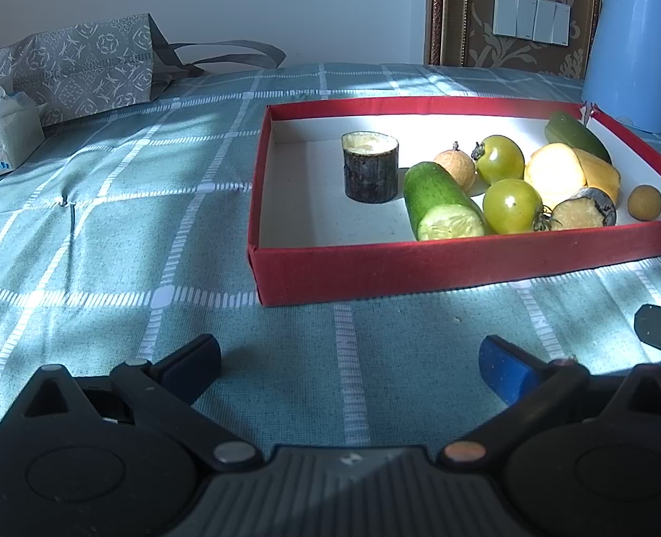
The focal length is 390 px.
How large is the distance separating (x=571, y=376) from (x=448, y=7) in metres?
0.679

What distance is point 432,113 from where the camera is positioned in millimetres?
309

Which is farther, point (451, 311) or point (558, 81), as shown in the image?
point (558, 81)

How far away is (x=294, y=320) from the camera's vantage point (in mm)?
172

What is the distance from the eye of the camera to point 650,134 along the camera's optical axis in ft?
1.242

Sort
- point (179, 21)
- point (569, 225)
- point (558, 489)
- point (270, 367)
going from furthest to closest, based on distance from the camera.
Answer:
point (179, 21), point (569, 225), point (270, 367), point (558, 489)

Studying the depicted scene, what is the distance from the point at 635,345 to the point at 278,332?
172mm

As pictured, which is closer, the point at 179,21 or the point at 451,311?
the point at 451,311

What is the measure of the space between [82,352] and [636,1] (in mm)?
652

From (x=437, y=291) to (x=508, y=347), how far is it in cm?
6.2

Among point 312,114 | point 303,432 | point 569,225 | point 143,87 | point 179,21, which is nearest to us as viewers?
point 303,432

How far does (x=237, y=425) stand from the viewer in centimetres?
13.4

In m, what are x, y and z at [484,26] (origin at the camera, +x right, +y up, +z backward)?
(0.276, 0.436, -0.572)

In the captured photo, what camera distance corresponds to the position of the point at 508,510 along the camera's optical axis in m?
0.043

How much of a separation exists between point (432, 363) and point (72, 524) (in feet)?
0.456

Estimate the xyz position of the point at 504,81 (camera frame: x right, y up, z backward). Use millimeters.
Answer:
(255, 274, -492)

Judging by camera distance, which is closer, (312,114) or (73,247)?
(73,247)

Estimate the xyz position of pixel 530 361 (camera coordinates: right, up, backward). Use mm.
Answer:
(61, -29, -107)

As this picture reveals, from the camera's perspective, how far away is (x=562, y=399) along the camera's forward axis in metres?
0.070

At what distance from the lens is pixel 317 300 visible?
17.6cm

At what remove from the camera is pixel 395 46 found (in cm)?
62.9

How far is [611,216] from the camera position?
0.579 feet

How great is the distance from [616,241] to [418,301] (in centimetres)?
11.6
